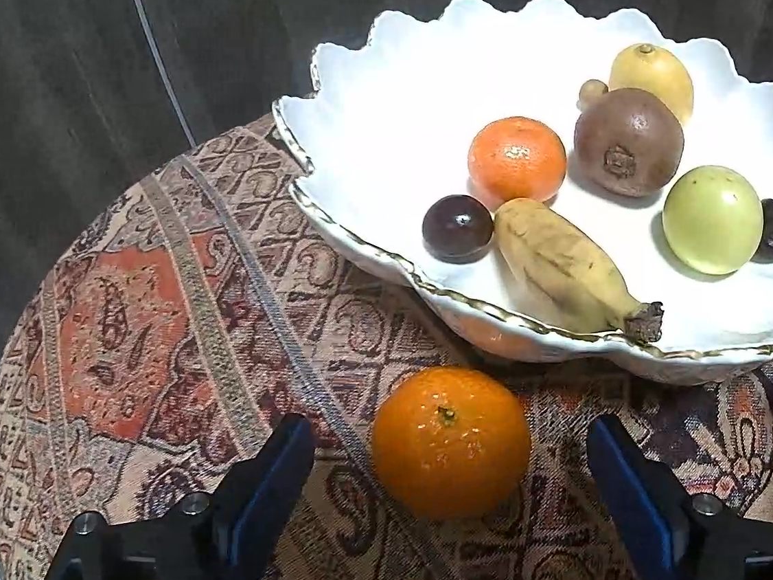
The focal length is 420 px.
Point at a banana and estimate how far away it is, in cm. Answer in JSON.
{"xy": [556, 266], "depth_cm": 11.4}
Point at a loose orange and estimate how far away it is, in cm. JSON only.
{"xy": [451, 441], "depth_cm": 10.7}
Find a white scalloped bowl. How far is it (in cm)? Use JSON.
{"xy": [385, 68], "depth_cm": 20.8}
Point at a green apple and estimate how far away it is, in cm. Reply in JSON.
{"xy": [711, 216], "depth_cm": 14.4}
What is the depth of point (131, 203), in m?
0.231
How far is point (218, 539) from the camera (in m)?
0.061
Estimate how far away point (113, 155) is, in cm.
25.1
